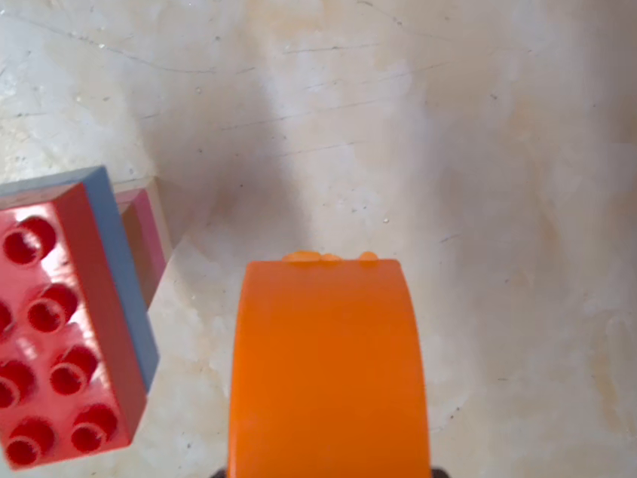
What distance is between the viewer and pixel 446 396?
26.4 cm

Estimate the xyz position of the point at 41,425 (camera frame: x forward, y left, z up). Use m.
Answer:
(0.129, 0.069, -0.043)

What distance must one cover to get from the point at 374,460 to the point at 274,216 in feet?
0.495

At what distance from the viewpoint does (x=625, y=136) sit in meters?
0.235

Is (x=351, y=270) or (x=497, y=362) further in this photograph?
(x=497, y=362)

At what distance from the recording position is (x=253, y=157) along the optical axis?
214 mm

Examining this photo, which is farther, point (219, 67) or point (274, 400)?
point (219, 67)

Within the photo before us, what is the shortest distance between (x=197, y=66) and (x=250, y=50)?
0.87 inches

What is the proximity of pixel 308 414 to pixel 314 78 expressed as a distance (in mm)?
154

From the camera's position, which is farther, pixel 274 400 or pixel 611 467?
pixel 611 467

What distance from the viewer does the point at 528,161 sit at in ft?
0.761

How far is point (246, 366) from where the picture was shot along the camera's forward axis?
0.282 feet

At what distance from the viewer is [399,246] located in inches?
9.27

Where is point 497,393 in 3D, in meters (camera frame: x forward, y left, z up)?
(0.268, -0.095, -0.075)

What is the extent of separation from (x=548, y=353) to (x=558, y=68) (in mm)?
134

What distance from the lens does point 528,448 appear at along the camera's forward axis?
0.283 meters

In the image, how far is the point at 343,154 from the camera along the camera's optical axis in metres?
0.219
